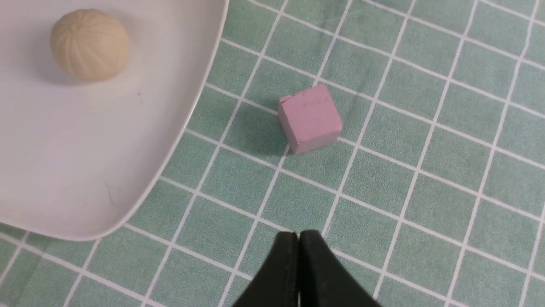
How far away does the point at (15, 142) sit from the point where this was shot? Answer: 0.288m
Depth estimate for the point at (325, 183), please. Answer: 0.296m
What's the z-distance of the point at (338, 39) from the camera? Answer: 0.324m
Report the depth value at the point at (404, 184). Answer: 0.297m
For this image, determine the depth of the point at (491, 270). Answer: 0.285m
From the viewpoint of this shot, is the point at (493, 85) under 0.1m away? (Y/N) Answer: N
